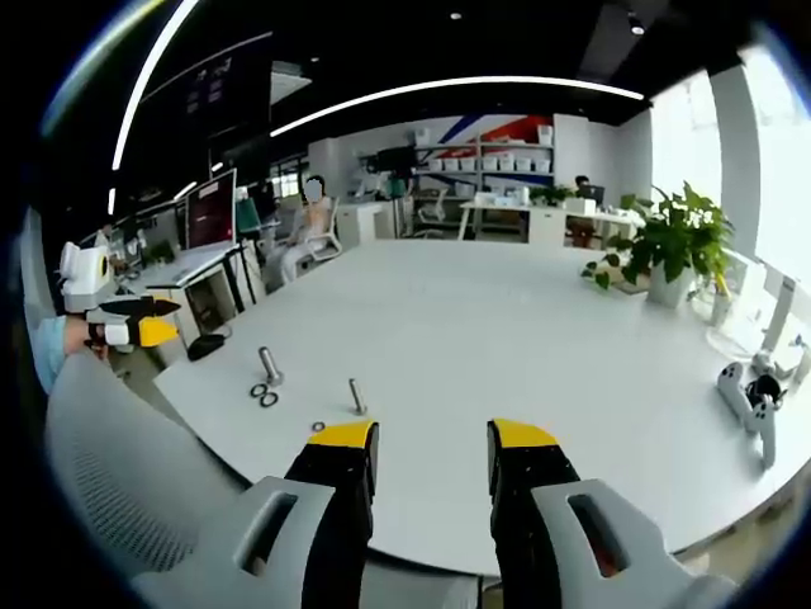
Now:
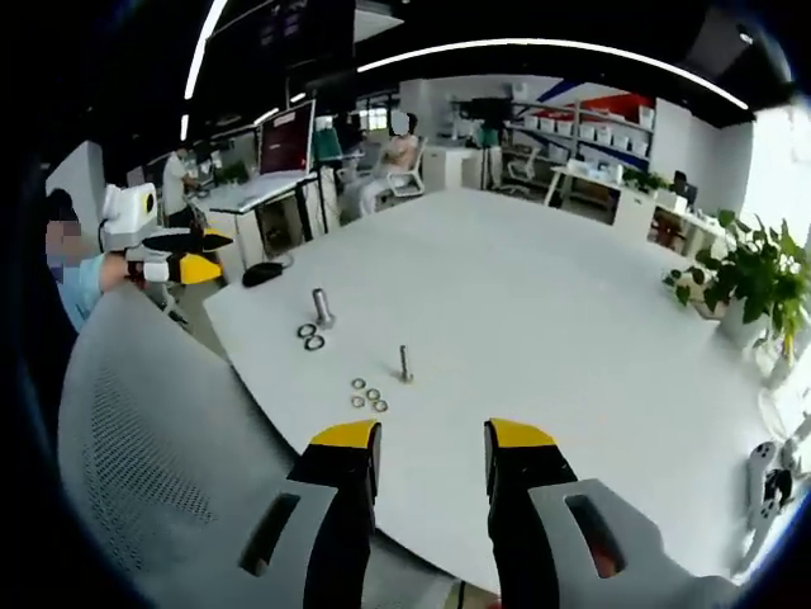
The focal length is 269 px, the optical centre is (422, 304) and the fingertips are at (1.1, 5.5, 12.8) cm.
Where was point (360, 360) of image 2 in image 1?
[314, 407]
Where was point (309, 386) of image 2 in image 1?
[272, 438]
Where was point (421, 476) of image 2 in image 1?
[400, 492]
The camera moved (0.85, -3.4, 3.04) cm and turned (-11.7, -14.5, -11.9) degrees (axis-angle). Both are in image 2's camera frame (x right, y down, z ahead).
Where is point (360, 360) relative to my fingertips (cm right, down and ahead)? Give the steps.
Same point in image 1: (314, 407)
Lens distortion: too large to triangulate
Depth by eye ≈ 37.2 cm
Right of the camera ≈ -8.9 cm
Down from the camera ≈ 8.0 cm
From the fingertips = (right, down, depth) - fingertips = (-8.9, 8.0, 37.2) - (1.1, 5.5, 12.8) = (-10.0, 2.5, 24.4) cm
Between the fingers? no
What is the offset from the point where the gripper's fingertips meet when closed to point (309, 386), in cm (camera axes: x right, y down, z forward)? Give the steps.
Same point in image 1: (272, 438)
Lens distortion: too large to triangulate
Depth by eye ≈ 33.3 cm
Right of the camera ≈ -15.4 cm
Down from the camera ≈ 11.2 cm
From the fingertips = (right, down, depth) - fingertips = (-15.4, 11.2, 33.3) - (1.1, 5.5, 12.8) = (-16.5, 5.7, 20.5) cm
Between the fingers? no
